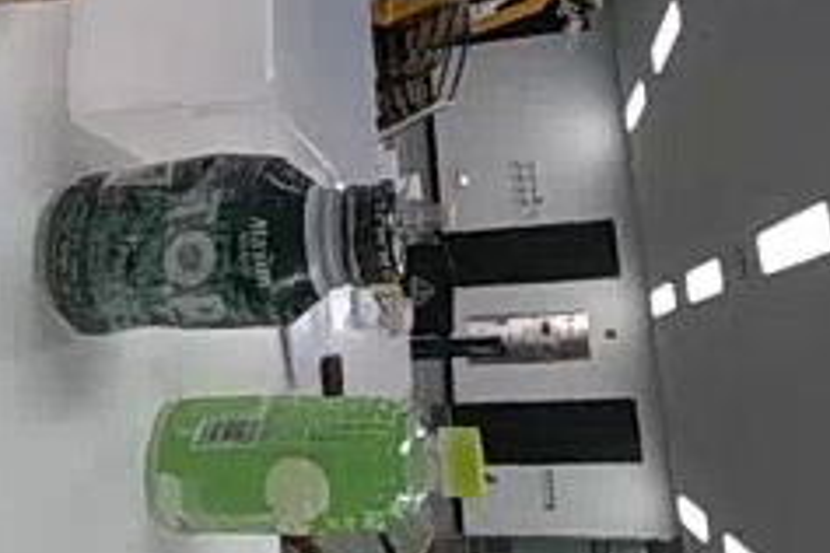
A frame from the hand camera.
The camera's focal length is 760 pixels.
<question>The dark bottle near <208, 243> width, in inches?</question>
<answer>2.5 in</answer>
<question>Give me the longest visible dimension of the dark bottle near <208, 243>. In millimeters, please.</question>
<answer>134 mm</answer>
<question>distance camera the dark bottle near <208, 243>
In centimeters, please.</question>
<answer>27.1 cm</answer>
